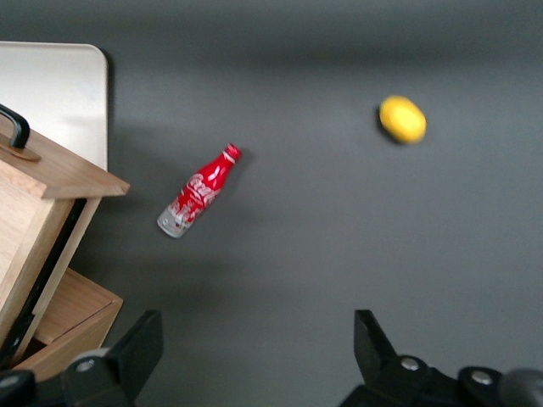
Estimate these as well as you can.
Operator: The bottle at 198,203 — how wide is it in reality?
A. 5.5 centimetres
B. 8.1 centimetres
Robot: A
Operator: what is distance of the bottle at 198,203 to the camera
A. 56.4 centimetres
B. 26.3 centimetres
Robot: A
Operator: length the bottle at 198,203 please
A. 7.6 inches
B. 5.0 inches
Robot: A
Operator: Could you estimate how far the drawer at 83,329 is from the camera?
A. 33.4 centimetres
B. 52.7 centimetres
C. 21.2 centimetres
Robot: B
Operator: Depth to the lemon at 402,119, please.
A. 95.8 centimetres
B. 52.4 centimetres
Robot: B
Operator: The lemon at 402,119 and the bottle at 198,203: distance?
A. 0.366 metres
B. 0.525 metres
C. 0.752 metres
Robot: A
